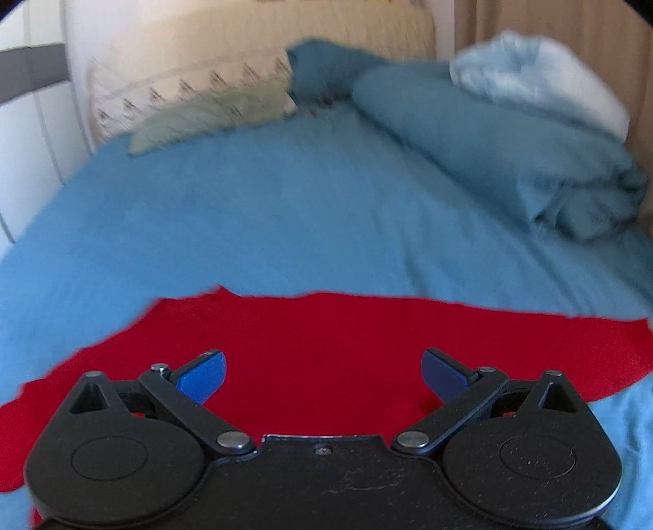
[request] Kindly provide the distance between the red sweater at (326, 350) and the blue bed at (285, 212).
a) 74cm
b) 28cm
c) 46cm
[reply] b) 28cm
[request] Kindly provide the distance between point (514, 249) and point (170, 200).
a) 395cm
b) 216cm
c) 118cm
d) 64cm
[reply] d) 64cm
[request] Kindly provide the distance between point (265, 141) and point (229, 260).
a) 38cm
b) 27cm
c) 54cm
[reply] c) 54cm
[request] Kindly provide the distance between point (437, 470) and point (188, 277).
a) 58cm
b) 40cm
c) 27cm
[reply] b) 40cm
[request] Which object has the greater depth, the blue bed at (285, 212) or the red sweater at (326, 350)?
a) the red sweater
b) the blue bed
[reply] b) the blue bed
[request] Which is the far one, point (265, 141) or point (188, 277)?
a) point (188, 277)
b) point (265, 141)
[reply] b) point (265, 141)
